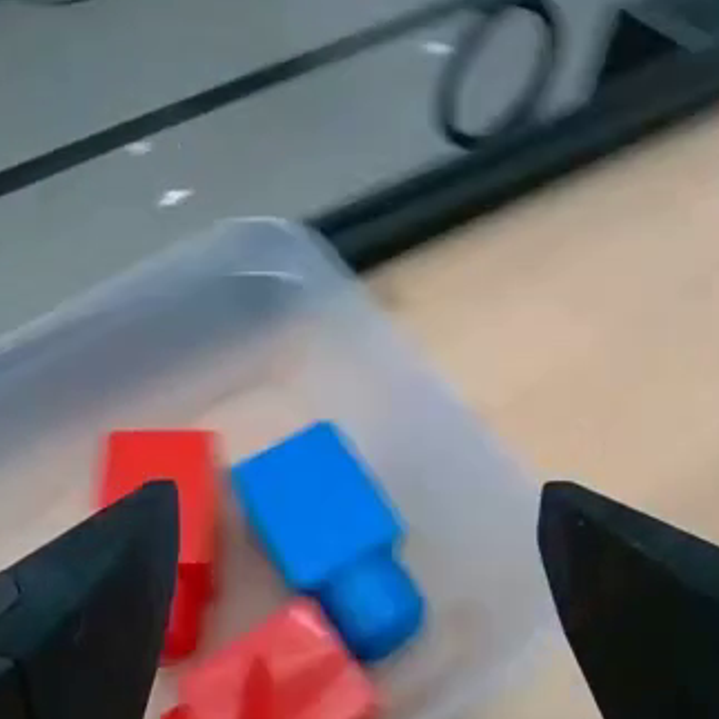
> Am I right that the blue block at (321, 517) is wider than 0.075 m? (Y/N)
N
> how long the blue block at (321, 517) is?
0.058 m
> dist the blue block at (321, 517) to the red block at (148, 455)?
0.048 m
